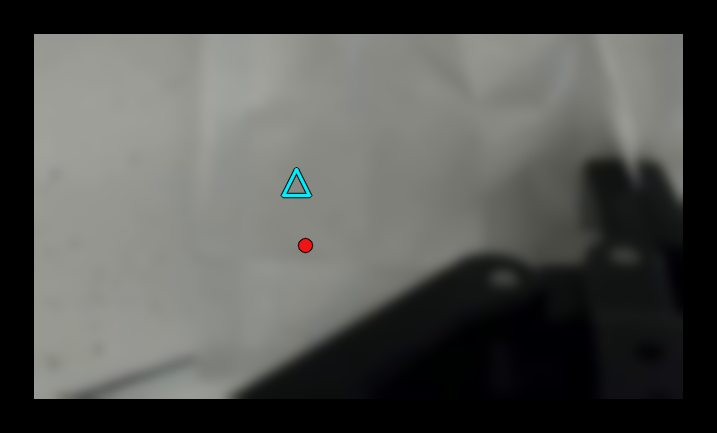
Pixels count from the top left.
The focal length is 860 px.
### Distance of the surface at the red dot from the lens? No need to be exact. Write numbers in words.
Eighteen centimetres.

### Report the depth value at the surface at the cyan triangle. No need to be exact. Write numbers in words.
Eighteen centimetres.

